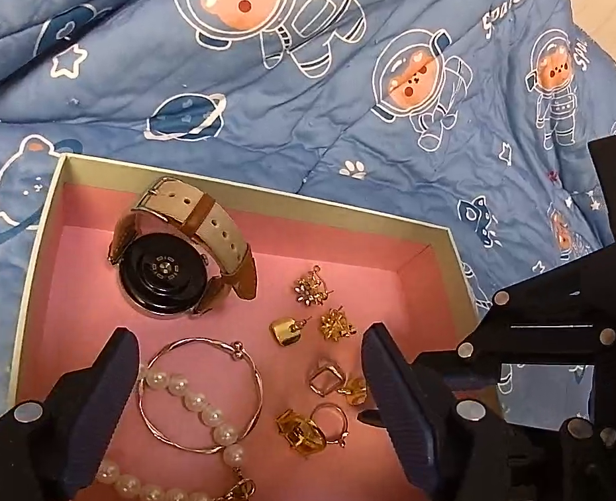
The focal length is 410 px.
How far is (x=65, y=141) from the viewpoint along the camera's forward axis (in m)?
0.174

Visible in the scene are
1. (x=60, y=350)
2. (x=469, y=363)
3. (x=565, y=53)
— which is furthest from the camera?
(x=565, y=53)

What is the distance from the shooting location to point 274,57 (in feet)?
0.725

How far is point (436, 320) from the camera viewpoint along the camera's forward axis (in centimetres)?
21.8

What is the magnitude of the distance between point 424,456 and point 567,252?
17.56 inches

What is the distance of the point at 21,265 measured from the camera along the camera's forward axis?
0.138m

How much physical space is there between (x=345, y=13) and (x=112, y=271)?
0.627 ft

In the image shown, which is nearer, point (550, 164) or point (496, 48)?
point (496, 48)

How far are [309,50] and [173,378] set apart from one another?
0.197m

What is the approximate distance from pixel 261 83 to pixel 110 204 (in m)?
0.126

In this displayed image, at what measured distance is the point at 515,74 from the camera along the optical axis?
1.090ft

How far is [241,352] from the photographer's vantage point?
0.173 m

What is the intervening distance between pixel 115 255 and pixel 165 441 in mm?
80

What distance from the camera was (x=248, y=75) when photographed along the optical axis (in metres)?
0.225

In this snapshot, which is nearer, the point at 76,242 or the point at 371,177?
the point at 76,242

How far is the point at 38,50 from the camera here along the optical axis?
14.9 cm

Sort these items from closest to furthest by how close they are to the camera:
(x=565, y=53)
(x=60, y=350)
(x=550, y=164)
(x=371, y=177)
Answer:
(x=60, y=350) < (x=371, y=177) < (x=565, y=53) < (x=550, y=164)

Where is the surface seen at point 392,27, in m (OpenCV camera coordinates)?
(0.061, -0.148, 0.240)

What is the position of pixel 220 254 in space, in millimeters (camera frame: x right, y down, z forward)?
(-30, 1, 137)

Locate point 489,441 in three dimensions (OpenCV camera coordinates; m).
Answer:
(0.038, 0.039, 0.071)

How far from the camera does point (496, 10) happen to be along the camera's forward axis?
26.9 centimetres

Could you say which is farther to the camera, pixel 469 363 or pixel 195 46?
pixel 195 46

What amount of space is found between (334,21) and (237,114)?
84 mm
